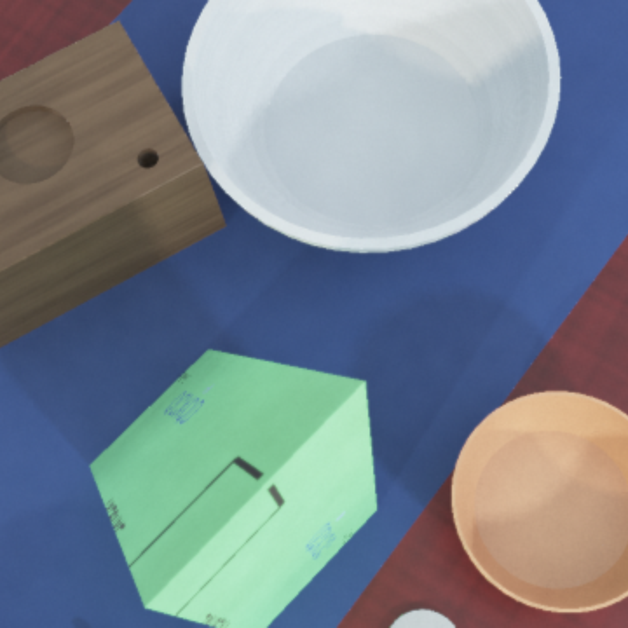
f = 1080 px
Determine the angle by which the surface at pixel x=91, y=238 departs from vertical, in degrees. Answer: 0°
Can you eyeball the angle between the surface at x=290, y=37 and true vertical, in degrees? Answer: 37°
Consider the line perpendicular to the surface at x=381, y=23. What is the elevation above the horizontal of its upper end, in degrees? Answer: 40°
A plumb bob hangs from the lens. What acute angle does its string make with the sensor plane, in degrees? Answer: 71°
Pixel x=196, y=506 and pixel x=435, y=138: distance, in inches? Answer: 8 inches
